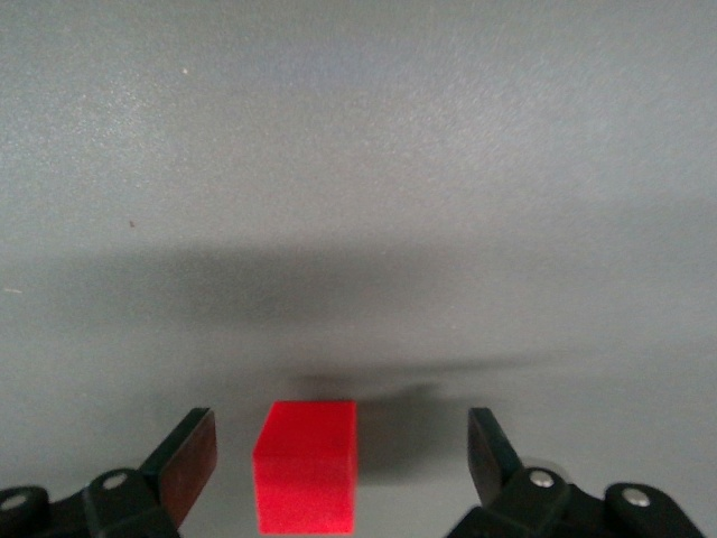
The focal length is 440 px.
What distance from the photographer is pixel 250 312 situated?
174 mm

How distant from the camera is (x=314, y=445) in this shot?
15.3 centimetres

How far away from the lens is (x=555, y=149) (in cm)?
16.1

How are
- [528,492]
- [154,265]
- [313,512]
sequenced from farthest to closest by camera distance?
[154,265], [313,512], [528,492]

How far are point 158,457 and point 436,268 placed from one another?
0.11 m

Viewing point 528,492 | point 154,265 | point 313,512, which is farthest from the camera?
point 154,265

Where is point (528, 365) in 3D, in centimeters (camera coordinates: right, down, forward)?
(6.9, 3.9, 17.8)

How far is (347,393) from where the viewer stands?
181 mm

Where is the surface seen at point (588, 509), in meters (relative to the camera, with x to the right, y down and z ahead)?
(0.052, 0.055, 0.099)

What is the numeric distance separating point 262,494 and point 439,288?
0.10 metres

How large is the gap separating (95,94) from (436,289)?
147 millimetres

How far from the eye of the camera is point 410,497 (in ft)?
0.63

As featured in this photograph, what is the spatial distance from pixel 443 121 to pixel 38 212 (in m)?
0.16

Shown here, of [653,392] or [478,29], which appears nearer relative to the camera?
[478,29]

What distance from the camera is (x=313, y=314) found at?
17.4 cm

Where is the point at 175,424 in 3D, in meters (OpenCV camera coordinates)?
(-0.080, 0.066, 0.185)

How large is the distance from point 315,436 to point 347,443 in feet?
0.04

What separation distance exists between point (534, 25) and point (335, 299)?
12.4 centimetres

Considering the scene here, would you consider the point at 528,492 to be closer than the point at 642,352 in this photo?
Yes

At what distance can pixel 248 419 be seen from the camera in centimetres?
18.4

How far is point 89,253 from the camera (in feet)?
0.56

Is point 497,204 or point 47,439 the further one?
point 47,439

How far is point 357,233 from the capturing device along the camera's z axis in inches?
6.59
